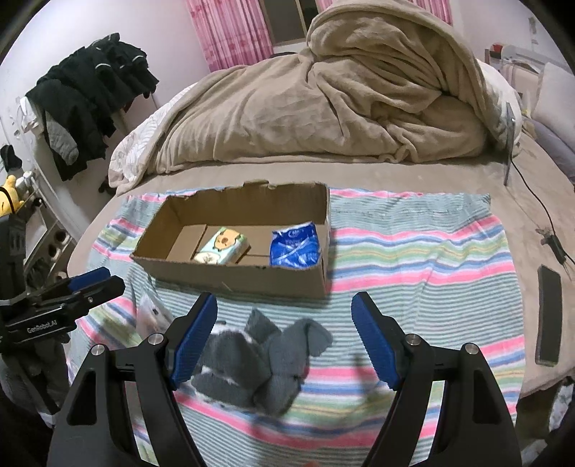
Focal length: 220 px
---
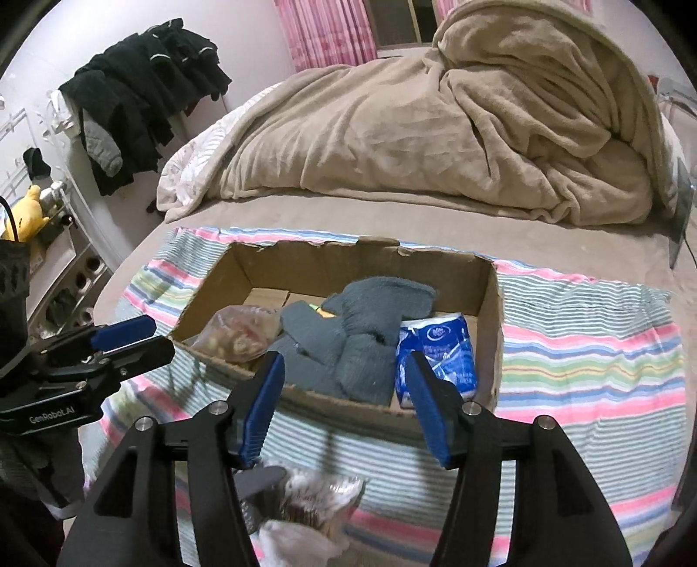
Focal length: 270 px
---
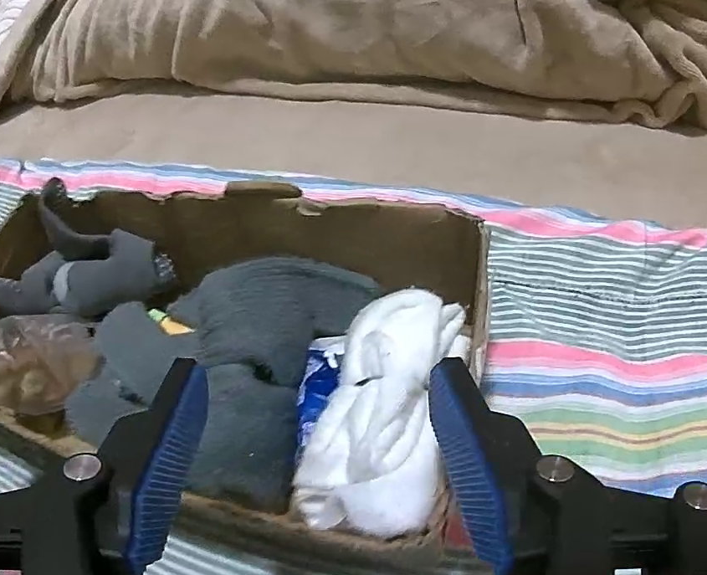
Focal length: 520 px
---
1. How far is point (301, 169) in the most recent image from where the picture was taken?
377 millimetres
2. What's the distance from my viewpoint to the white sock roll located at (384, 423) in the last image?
156 millimetres
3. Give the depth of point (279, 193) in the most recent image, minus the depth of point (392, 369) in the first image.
148 millimetres
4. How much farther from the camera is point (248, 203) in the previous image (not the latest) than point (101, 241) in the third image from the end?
161 millimetres
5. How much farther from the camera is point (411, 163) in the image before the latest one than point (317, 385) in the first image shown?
198 millimetres
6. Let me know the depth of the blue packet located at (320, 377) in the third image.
202 millimetres
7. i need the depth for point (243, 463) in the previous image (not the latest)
61 millimetres
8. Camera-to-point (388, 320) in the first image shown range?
84 millimetres
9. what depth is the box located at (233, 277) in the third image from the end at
218 millimetres
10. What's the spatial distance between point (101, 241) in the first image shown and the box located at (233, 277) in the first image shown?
404 millimetres
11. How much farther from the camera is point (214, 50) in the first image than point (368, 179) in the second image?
1597 millimetres
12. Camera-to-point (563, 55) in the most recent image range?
331 millimetres
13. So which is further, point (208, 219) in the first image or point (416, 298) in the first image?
point (208, 219) in the first image
